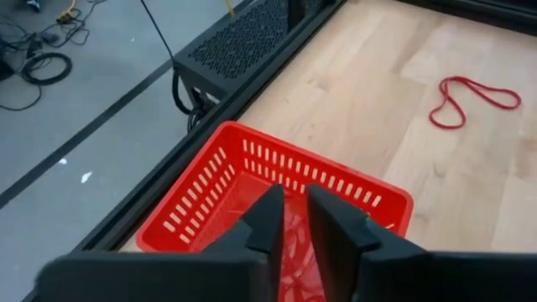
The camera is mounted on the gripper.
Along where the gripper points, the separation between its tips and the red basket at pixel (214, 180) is 109 millimeters.
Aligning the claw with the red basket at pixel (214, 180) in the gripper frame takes 58 millimeters left and 43 millimeters down.
